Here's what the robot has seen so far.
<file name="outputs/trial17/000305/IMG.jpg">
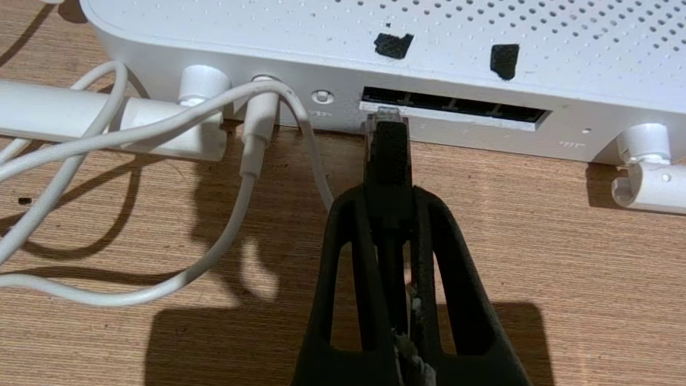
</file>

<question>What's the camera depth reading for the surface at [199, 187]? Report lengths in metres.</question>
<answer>0.150</answer>
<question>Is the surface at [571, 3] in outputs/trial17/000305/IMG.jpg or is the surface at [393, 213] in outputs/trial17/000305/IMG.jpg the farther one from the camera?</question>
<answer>surface at [571, 3] in outputs/trial17/000305/IMG.jpg</answer>
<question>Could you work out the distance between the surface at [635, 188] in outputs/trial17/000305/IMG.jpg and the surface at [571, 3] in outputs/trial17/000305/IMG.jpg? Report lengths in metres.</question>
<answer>0.057</answer>
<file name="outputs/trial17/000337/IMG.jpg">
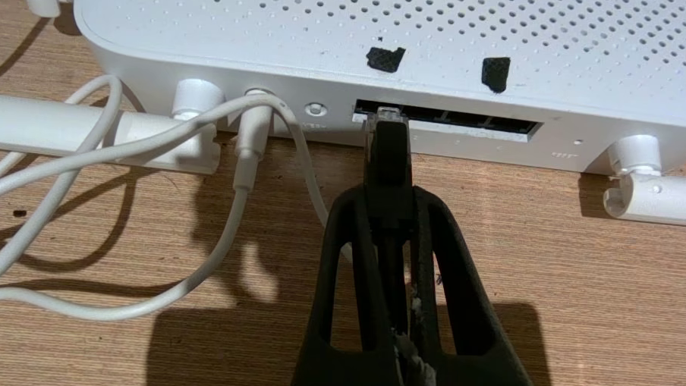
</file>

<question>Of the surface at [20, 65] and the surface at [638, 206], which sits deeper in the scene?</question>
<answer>surface at [20, 65]</answer>
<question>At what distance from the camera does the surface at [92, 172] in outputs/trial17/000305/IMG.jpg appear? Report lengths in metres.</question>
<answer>0.148</answer>
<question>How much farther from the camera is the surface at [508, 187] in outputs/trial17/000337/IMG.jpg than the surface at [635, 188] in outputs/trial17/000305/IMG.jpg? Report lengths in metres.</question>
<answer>0.024</answer>
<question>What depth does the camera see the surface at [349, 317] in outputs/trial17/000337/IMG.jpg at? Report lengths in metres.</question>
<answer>0.140</answer>
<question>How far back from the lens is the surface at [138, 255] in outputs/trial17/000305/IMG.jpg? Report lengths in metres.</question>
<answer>0.139</answer>
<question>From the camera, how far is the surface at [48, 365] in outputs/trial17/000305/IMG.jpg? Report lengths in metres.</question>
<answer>0.125</answer>
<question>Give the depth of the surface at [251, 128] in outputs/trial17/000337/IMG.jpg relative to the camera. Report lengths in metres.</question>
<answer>0.133</answer>
